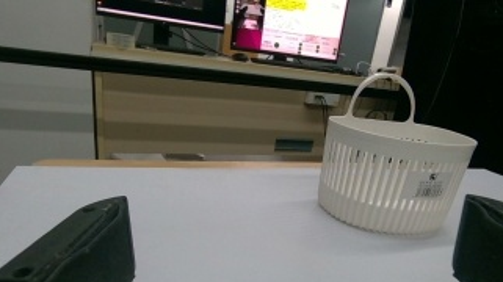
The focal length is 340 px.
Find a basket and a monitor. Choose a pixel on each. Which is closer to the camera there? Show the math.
Basket: pixel (395, 162), depth ≈ 32.2 cm
Monitor: pixel (284, 28), depth ≈ 178.1 cm
Depths: 32.2 < 178.1
Answer: basket
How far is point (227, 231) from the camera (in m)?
0.322
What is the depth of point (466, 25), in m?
1.352
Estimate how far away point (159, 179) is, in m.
0.423
